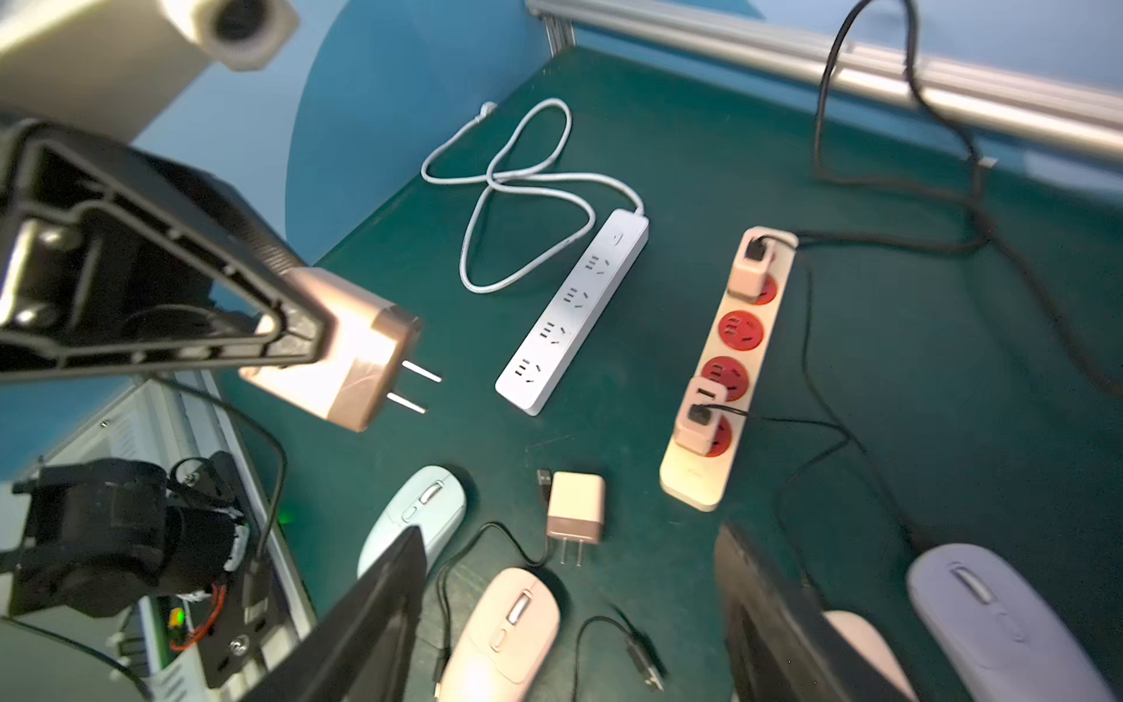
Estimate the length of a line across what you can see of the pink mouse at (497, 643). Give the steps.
Real span ≈ 5.8 cm
Opposite edges: (465, 626), (539, 666)
Span in pixels = √((539 − 465)² + (666 − 626)²) = 84 px
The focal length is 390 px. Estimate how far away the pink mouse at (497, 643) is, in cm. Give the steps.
Depth = focal length × real span ÷ span in pixels = 390 × 5.8 ÷ 84 = 26.9 cm
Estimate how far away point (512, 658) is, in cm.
26.7
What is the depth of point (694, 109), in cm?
56.4
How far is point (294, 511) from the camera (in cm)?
39.3
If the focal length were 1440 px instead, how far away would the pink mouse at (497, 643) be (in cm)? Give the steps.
Depth = focal length × real span ÷ span in pixels = 1440 × 5.8 ÷ 84 = 99.4 cm
